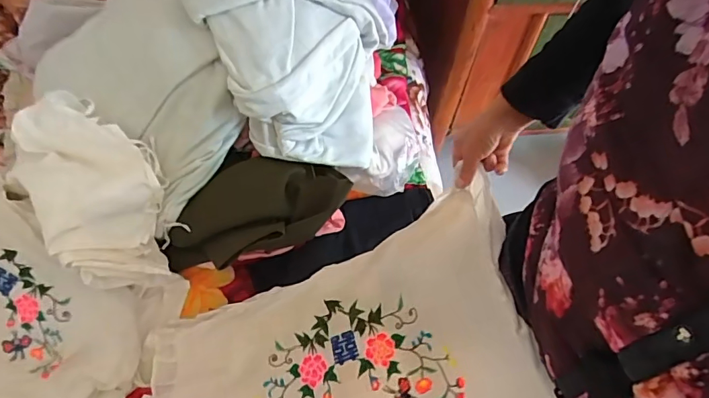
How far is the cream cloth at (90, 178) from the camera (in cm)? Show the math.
Opposite edges: (45, 95), (158, 285)
True size ≈ 36.7 cm
Apparent size = √((158 - 45)² + (285 - 95)²) = 221 px
Focal length ≈ 470 px
Distance = focal length · true size / apparent size = 470 · 36.7 / 221 = 78.0 cm
